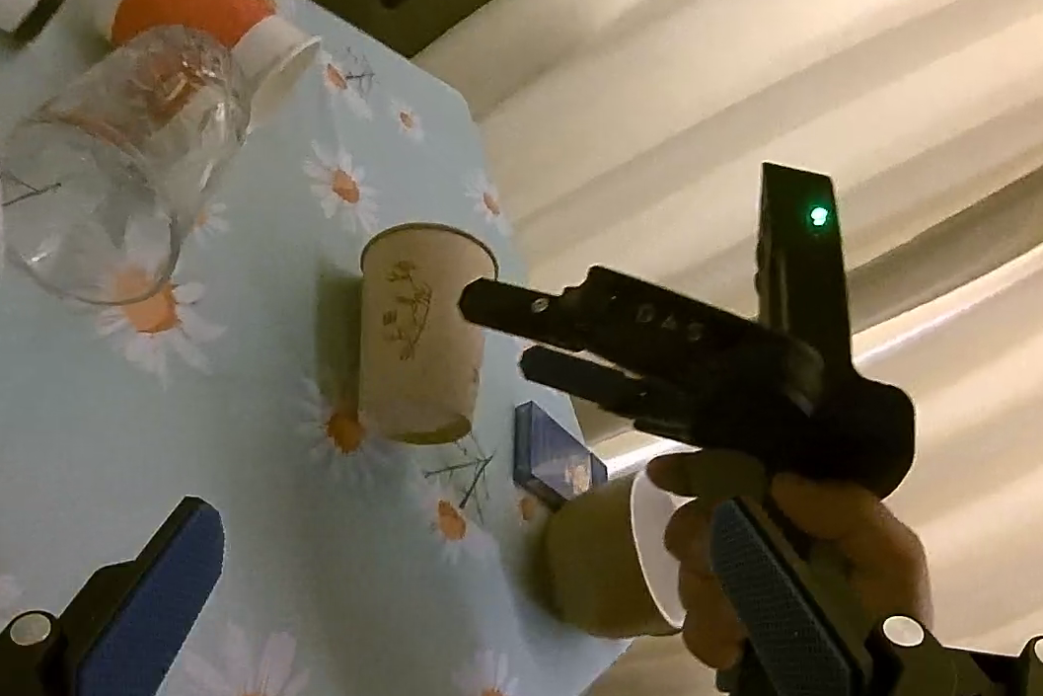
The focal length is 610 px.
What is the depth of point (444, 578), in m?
0.277
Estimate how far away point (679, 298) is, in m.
0.186
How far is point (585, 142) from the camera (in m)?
0.988
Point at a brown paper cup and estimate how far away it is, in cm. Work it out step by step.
Pixel: (420, 348)
Edge pixels: (428, 443), (430, 223)
Size in the image = √((430 − 428)² + (443 − 223)²) = 220 px
Actual size ≈ 10.1 cm
Distance = focal length × actual size ÷ size in the image = 610 × 10.1 ÷ 220 = 28.0 cm
